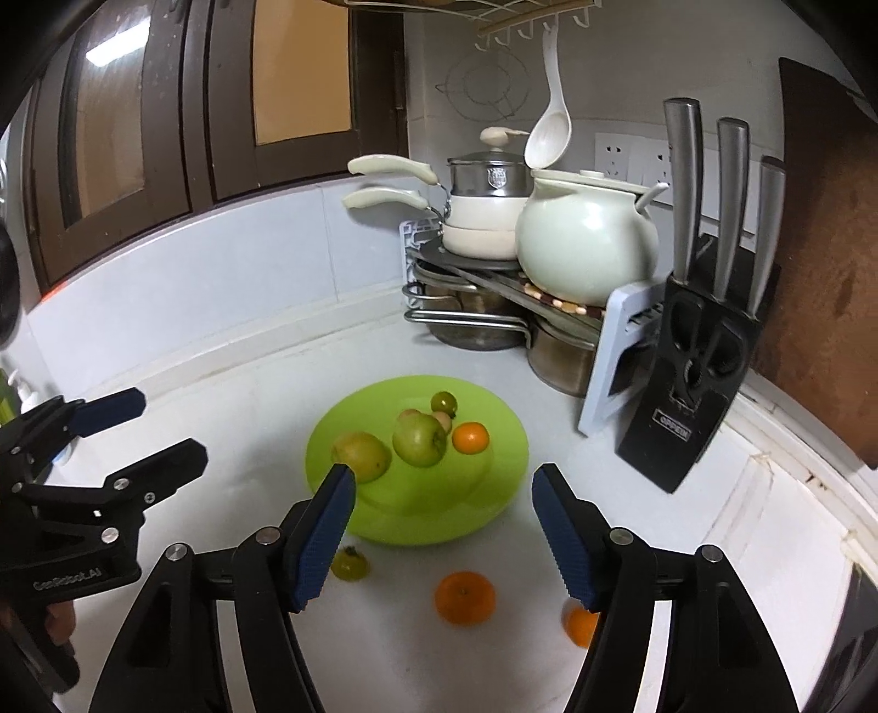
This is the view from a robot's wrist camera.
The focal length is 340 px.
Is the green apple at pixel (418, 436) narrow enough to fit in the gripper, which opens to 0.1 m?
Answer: Yes.
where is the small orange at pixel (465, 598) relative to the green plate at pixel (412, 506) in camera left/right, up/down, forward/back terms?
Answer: Right 0.041 m / down 0.032 m / back 0.092 m.
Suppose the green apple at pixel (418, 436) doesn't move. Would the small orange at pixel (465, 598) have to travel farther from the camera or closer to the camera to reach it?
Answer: Farther.
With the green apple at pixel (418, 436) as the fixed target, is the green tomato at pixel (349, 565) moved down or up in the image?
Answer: Up.
